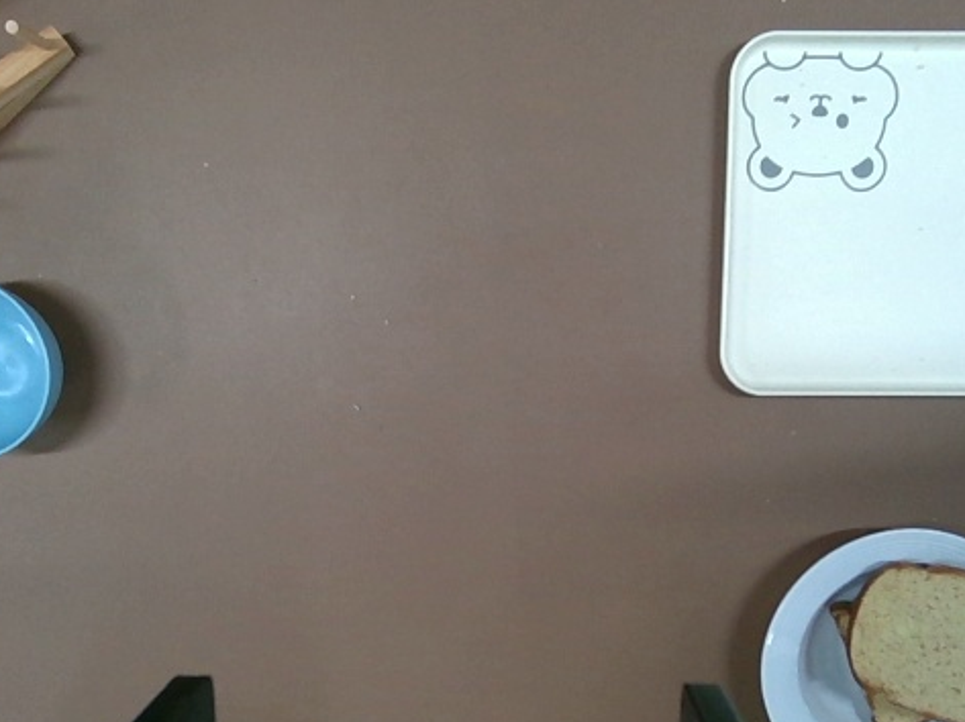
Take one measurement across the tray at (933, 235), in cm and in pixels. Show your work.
Actual size ≈ 26.9 cm
Edges: (932, 33), (932, 394)
Apparent size = 394 - 33 = 361 px
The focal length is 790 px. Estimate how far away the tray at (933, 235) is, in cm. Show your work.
Depth = focal length * actual size / apparent size = 790 * 26.9 / 361 = 58.9 cm
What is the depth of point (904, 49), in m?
0.58
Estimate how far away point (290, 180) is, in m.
0.60
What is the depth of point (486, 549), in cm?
63.7
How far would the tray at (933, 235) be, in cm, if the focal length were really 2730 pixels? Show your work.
Depth = focal length * actual size / apparent size = 2730 * 26.9 / 361 = 203.4 cm
